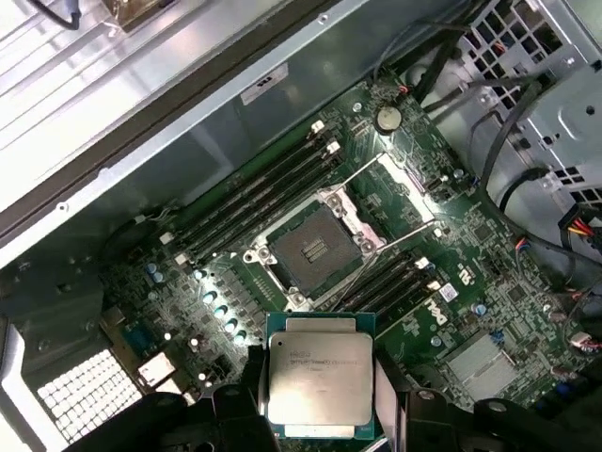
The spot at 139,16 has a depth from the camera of 0.33 meters.
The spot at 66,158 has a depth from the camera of 0.33 meters.
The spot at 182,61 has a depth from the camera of 0.33 meters.
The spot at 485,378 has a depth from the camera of 0.30 meters.
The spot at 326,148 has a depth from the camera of 0.29 meters.
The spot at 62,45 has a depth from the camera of 0.33 meters.
